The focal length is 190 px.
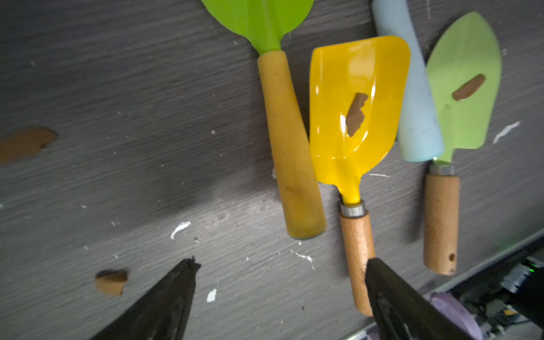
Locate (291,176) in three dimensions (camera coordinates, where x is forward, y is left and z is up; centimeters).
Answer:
(10.5, -0.8, -0.7)

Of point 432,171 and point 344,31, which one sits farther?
point 432,171

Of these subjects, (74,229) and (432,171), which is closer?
(74,229)

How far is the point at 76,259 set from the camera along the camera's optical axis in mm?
114

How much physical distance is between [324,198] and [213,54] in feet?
0.391

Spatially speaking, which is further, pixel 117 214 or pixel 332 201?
pixel 332 201

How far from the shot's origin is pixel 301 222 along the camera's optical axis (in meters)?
0.104

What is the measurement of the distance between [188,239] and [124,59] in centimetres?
10.5

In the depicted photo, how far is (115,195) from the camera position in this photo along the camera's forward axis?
11.1 centimetres

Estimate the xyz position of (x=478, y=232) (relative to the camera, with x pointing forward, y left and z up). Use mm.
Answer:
(218, -230, -74)

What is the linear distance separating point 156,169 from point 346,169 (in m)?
0.124

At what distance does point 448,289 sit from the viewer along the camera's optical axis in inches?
9.19

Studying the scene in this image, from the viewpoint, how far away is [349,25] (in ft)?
0.399

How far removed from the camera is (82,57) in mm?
92

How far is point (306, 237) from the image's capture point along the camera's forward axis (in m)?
0.105

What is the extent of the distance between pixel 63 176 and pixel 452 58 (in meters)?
0.263

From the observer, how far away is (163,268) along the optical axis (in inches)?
5.11
